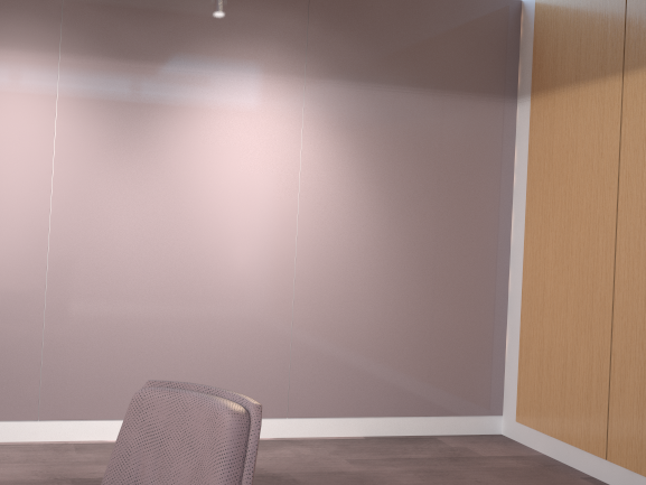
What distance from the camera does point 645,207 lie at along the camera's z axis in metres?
5.46

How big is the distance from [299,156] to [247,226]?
573 mm

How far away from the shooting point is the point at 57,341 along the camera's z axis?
606cm

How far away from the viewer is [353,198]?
6.59 meters

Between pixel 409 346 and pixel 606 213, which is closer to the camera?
pixel 606 213

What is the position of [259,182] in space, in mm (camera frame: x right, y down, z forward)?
(-412, -391, 6397)

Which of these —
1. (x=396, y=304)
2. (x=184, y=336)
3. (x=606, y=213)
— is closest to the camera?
(x=606, y=213)

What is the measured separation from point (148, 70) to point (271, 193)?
110 cm

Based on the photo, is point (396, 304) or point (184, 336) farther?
point (396, 304)

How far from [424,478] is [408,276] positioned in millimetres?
1545

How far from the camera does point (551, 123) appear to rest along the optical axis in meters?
6.46

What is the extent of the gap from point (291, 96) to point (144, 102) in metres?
0.95

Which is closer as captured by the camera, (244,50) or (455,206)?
(244,50)

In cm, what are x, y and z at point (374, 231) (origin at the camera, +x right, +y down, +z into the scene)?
(34, -8, 664)

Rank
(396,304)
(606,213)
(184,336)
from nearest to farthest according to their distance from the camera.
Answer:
(606,213) < (184,336) < (396,304)

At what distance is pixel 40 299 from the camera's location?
19.8 feet

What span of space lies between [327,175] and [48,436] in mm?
2379

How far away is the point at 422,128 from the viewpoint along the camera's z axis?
6.72 meters

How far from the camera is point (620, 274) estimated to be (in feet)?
18.6

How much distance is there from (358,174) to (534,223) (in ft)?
4.00

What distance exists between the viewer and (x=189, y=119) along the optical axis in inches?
246

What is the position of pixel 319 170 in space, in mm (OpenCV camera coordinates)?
(-22, -472, 6514)

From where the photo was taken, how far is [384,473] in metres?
5.72
